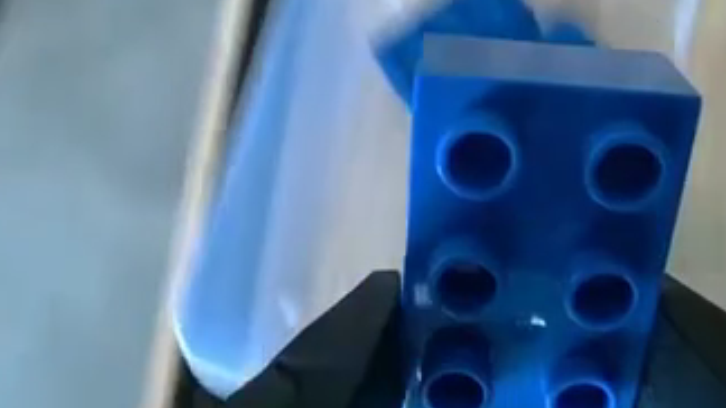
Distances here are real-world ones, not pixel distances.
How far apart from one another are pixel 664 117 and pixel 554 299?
26 millimetres

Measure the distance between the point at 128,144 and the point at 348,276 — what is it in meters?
1.282

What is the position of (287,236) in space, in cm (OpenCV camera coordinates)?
(-3.0, 1.3, 30.3)

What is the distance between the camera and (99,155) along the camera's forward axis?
151.0 centimetres

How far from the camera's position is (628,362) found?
0.287 ft

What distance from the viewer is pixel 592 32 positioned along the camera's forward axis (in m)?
0.290

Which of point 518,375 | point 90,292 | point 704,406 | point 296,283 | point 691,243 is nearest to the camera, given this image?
point 704,406

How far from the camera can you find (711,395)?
69 mm

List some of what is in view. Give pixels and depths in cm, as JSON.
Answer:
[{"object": "blue eight-stud plastic brick", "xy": [536, 270], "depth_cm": 8.5}]

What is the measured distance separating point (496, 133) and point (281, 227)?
0.229 meters

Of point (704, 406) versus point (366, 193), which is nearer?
point (704, 406)

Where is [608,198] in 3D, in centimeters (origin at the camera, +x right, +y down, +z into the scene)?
(2.7, -0.1, 7.8)

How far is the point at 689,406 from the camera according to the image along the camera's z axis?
0.073m

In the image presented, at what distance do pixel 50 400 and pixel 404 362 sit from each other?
57.74 inches

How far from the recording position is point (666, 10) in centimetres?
28.0

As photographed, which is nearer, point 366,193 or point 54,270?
point 366,193

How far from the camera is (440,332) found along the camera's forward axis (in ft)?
0.299

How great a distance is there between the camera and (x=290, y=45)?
27.0 cm
